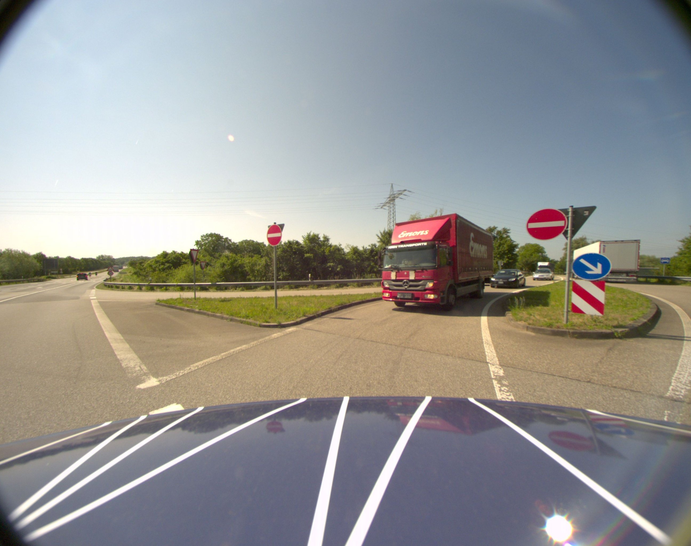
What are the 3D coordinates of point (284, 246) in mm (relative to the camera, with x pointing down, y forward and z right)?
(-3355, 27733, -7106)

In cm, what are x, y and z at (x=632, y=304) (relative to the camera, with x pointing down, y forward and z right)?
(109, 904, 1063)

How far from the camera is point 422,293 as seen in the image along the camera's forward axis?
8384 mm

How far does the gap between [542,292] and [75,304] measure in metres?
26.8

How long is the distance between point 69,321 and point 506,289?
24307mm

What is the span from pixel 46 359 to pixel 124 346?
115 cm

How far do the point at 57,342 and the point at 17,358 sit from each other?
4.11 feet

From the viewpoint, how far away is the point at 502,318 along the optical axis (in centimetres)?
805

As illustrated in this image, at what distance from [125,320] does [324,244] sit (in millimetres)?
19435

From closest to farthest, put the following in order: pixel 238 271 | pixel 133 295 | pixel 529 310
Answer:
pixel 529 310 < pixel 133 295 < pixel 238 271

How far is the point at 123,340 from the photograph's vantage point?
241 inches

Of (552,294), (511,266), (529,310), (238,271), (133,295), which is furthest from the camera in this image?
(511,266)

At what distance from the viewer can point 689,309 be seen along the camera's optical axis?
879 cm

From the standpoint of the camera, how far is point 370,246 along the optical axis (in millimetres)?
33098

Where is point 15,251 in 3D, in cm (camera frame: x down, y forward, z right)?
(-532, 5294, -7232)

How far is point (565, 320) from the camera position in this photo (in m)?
6.89

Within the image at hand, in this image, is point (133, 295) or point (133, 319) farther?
point (133, 295)

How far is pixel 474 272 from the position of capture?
11.0 metres

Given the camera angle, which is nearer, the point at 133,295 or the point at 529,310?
the point at 529,310

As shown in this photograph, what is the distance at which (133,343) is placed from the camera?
5861mm

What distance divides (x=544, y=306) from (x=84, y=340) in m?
14.5

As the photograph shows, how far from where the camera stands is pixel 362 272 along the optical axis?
31128mm

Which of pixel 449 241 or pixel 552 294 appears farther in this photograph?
pixel 552 294
